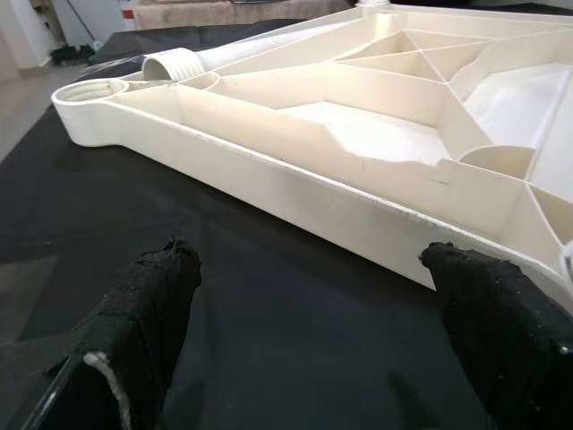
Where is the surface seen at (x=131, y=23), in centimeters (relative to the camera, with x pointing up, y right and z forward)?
(46.5, -38.2, 87.5)

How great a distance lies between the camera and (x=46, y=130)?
1.014ft

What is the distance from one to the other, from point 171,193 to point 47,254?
2.91 inches

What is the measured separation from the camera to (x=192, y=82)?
0.863 feet

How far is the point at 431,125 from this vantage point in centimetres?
27.4

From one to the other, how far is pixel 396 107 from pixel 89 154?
236 millimetres

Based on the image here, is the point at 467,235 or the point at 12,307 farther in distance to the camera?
the point at 12,307

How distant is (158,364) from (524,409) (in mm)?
68

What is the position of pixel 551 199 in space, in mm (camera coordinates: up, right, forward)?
(7, 101, 141)

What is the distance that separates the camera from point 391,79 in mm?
276

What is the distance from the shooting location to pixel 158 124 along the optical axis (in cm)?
21.4

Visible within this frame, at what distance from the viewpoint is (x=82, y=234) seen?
202mm

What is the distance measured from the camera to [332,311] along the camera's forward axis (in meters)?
0.160

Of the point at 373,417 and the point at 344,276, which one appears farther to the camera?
the point at 344,276

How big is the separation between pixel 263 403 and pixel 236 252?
0.078 meters

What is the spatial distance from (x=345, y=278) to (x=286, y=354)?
0.155 feet

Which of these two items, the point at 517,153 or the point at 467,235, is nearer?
the point at 467,235

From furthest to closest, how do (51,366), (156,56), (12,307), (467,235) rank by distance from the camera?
(156,56) → (12,307) → (467,235) → (51,366)

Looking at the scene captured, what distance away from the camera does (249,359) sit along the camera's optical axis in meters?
0.143

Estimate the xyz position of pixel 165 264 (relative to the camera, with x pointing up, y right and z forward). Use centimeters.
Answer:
(-1.1, -2.8, 8.2)

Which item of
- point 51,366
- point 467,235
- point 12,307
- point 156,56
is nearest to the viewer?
point 51,366

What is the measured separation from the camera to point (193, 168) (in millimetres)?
218

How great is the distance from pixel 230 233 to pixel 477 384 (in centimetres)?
14.4
